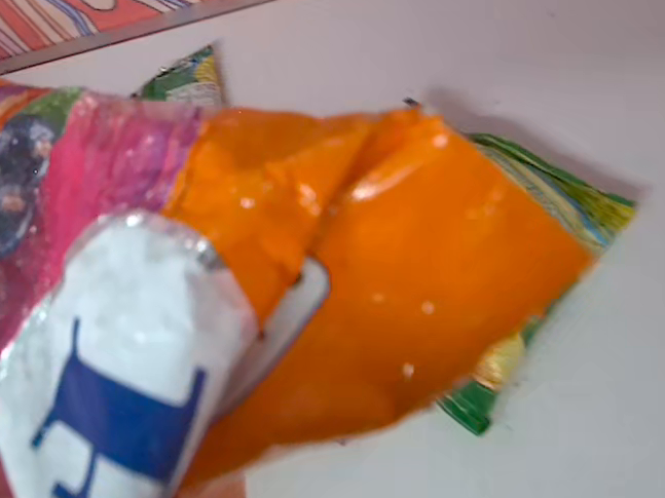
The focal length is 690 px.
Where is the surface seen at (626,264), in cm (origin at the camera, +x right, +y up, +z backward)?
(14.8, -0.1, -45.8)

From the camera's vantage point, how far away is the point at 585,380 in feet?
1.471

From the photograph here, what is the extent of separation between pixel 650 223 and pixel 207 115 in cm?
41.4

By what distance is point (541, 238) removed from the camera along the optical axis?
0.286ft

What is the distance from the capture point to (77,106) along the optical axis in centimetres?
8.9

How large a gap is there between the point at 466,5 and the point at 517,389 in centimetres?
25.9

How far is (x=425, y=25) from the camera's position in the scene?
566 millimetres

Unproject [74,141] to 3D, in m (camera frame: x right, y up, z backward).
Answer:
(-0.033, 0.012, -0.084)

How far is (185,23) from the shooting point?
2.319 feet

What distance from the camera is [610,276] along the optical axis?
1.509 feet

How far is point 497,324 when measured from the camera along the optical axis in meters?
0.089

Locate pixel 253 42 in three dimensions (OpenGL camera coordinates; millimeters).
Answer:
(-73, 178, -640)

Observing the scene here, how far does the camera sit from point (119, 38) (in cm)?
74.8

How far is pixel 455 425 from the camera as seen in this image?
0.466 metres

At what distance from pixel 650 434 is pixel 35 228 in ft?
1.320
